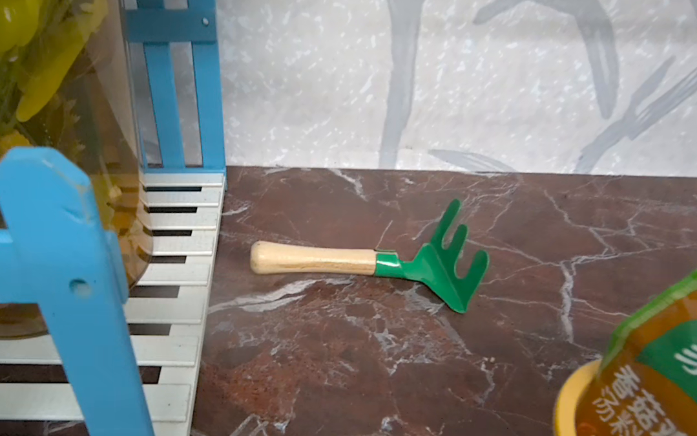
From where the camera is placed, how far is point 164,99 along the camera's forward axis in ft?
1.153

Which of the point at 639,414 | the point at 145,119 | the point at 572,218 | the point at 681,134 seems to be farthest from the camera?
the point at 681,134

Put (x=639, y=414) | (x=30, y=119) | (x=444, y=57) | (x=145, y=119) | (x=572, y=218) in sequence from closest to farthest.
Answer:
1. (x=639, y=414)
2. (x=30, y=119)
3. (x=145, y=119)
4. (x=572, y=218)
5. (x=444, y=57)

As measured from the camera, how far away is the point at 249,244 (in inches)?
13.45

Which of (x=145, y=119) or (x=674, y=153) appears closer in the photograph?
(x=145, y=119)

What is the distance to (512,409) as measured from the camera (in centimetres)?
25.4

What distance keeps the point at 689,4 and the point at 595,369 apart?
0.400m

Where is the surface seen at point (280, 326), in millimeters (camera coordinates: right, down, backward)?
(-46, 66, -276)

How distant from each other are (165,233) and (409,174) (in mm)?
250

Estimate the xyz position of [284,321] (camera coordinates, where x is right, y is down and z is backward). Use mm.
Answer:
(-44, 64, -281)

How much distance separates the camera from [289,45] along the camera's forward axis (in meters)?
0.430

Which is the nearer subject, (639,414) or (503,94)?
(639,414)

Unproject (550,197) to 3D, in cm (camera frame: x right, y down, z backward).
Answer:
(17.6, -1.5, -44.7)

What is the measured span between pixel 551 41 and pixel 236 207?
0.325 meters

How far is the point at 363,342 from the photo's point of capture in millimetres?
276

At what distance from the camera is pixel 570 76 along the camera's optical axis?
0.483 m

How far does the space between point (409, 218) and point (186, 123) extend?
0.712 ft

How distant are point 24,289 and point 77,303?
1.7cm

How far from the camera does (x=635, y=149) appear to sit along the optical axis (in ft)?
1.734

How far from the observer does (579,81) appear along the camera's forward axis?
48.7cm

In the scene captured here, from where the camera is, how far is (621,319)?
0.327 metres

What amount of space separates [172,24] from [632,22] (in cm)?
40.7

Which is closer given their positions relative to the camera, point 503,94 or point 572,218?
point 572,218
